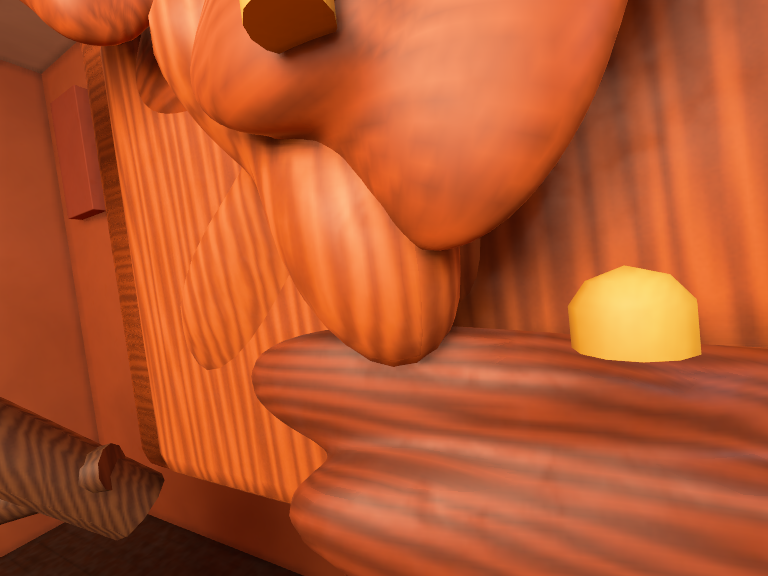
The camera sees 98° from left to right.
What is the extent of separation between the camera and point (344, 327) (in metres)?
0.240

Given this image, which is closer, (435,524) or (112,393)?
(435,524)

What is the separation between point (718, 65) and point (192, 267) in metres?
0.569

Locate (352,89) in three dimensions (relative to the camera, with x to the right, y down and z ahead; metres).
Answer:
(-0.019, -0.119, 0.202)

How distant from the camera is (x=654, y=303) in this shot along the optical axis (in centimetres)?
11.5

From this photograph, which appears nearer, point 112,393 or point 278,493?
point 278,493

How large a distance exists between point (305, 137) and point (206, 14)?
0.117 meters

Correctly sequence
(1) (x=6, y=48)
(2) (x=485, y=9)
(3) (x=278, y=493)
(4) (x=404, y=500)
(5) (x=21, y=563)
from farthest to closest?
(1) (x=6, y=48) → (5) (x=21, y=563) → (3) (x=278, y=493) → (4) (x=404, y=500) → (2) (x=485, y=9)

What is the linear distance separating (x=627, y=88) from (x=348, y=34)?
222 millimetres

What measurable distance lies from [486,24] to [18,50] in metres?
2.645

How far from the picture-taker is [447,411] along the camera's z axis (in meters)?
0.232

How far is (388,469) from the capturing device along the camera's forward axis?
0.230 metres

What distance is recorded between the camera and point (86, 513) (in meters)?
0.537

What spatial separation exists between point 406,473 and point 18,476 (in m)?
0.625

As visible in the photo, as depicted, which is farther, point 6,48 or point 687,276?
point 6,48

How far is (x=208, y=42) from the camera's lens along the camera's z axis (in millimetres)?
237

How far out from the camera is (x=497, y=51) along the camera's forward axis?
0.173m

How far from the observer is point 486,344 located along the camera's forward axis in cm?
23.7

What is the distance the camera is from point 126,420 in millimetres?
1799

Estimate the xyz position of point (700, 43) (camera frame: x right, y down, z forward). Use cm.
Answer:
(22.7, -17.5, 24.1)

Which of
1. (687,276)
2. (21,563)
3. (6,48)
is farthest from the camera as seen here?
(6,48)

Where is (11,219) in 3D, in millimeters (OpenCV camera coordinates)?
(-1907, -351, 1721)

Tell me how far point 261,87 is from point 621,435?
0.305 m
